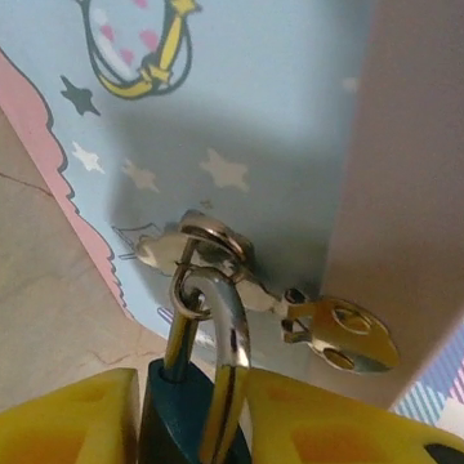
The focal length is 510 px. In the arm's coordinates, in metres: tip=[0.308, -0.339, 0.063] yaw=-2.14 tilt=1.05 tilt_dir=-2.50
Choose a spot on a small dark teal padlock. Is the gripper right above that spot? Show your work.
Small dark teal padlock: at (178, 438)
Going straight down, the gripper lands at: (18, 296)
Error right in the image ≈ -0.010 m (measured in the arm's xy plane; from this camera angle, the point appears right of the landing spot)
Error up in the image ≈ 0.010 m (measured in the arm's xy plane; from this camera angle, the point appears below the landing spot)
Image right, in the arm's axes = (cos(yaw), sin(yaw)) = (cos(-2.14), sin(-2.14)) = (-0.539, -0.842)
Image up, in the arm's axes = (-sin(yaw), cos(yaw)) = (0.842, -0.539)
Move = error right × image right + error up × image up = -0.010 × (-0.539, -0.842) + 0.010 × (0.842, -0.539) = (0.014, 0.003) m
Target = tip + move = (0.308, -0.339) + (0.014, 0.003) = (0.322, -0.336) m
Length of the move = √(0.014² + 0.003²) = 0.014 m
Lined up (within 0.02 m)? 0.014 < 0.02, so yes
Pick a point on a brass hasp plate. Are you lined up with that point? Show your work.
Brass hasp plate: at (344, 334)
Going straight down, the gripper lands at: (18, 296)
Error right in the image ≈ 0.009 m
Error up in the image ≈ 0.026 m (measured in the arm's xy plane; from this camera angle, the point appears below the landing spot)
Image right, in the arm's axes = (cos(yaw), sin(yaw)) = (cos(-2.14), sin(-2.14)) = (-0.539, -0.842)
Image up, in the arm's axes = (-sin(yaw), cos(yaw)) = (0.842, -0.539)
Move = error right × image right + error up × image up = 0.009 × (-0.539, -0.842) + 0.026 × (0.842, -0.539) = (0.017, -0.022) m
Target = tip + move = (0.308, -0.339) + (0.017, -0.022) = (0.325, -0.361) m
Length of the move = √(0.017² + (-0.022)²) = 0.028 m
Lined up (within 0.02 m)? 0.028 ≥ 0.02, so no
